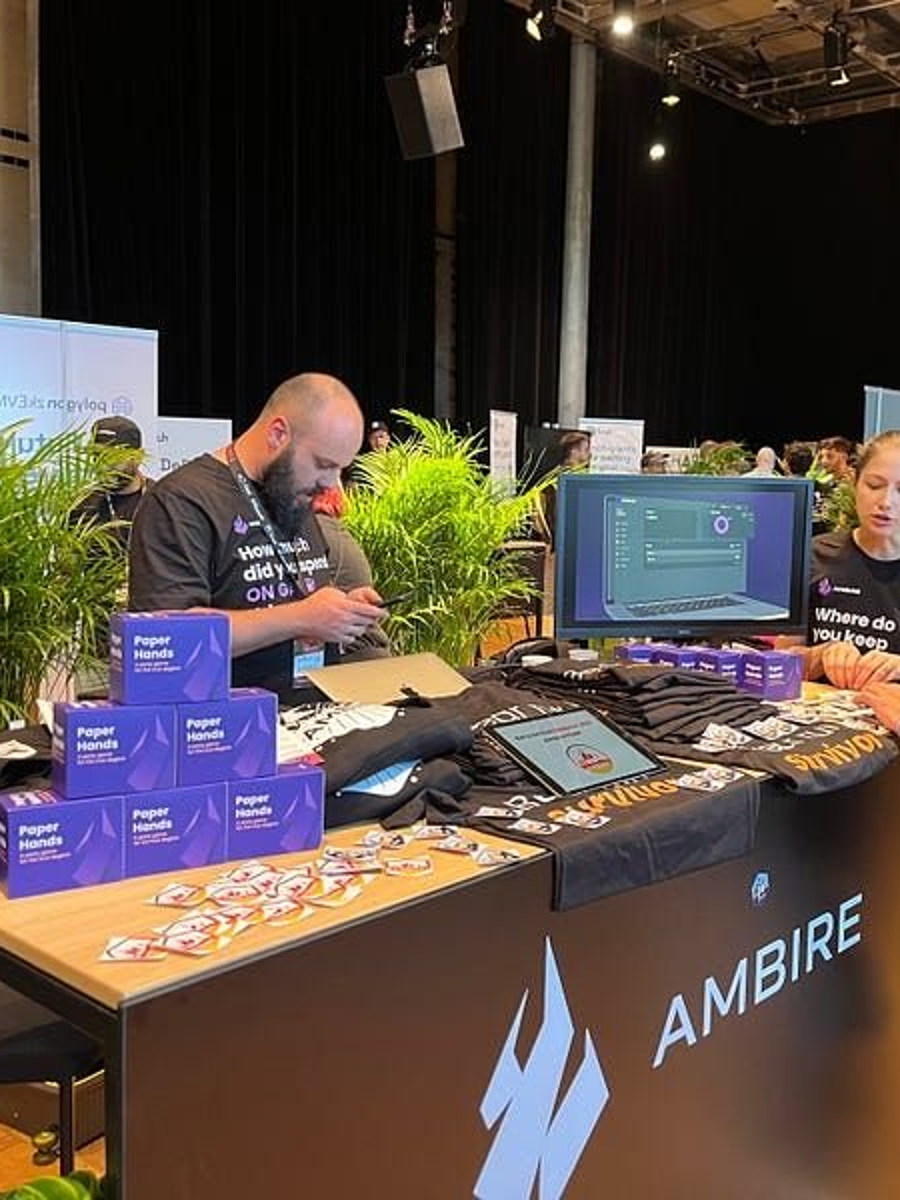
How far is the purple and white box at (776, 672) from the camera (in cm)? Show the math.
Opposite edges: (742, 675), (804, 675)
Real span ≈ 10.9 cm
Span in pixels = 804 - 742 = 62 px
Focal length ≈ 1180 px
Depth = focal length × real span / span in pixels = 1180 × 10.9 / 62 = 207.5 cm
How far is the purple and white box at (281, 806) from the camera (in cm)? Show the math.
Opposite edges: (227, 812), (325, 812)
Real span ≈ 10.6 cm
Span in pixels = 325 - 227 = 98 px
Depth = focal length × real span / span in pixels = 1180 × 10.6 / 98 = 127.6 cm
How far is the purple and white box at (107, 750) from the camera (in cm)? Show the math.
Opposite edges: (51, 750), (176, 750)
Real span ≈ 12.2 cm
Span in pixels = 176 - 51 = 125 px
Depth = focal length × real span / span in pixels = 1180 × 12.2 / 125 = 115.2 cm
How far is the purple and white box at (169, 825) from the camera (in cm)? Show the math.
Opposite edges: (125, 830), (226, 830)
Real span ≈ 10.5 cm
Span in pixels = 226 - 125 = 101 px
Depth = focal length × real span / span in pixels = 1180 × 10.5 / 101 = 122.7 cm
